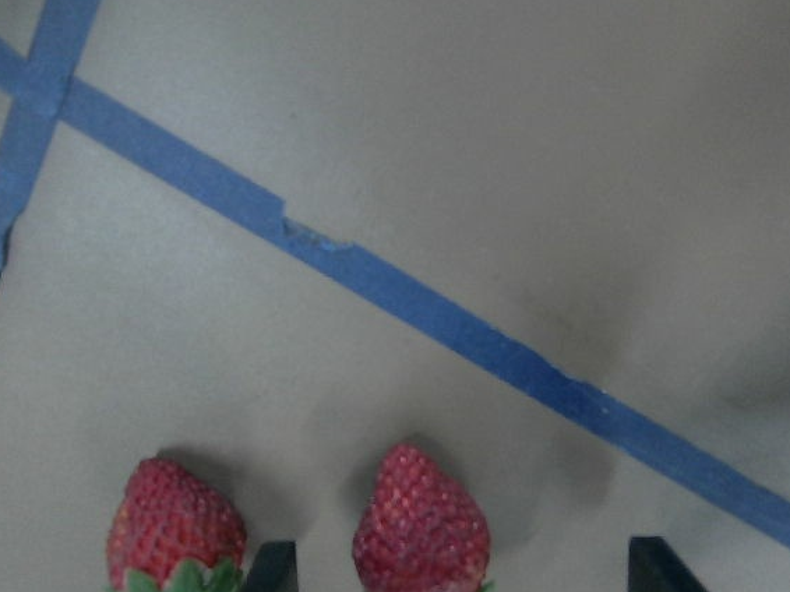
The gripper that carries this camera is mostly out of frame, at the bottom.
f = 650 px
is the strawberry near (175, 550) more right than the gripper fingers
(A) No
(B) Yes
(A) No

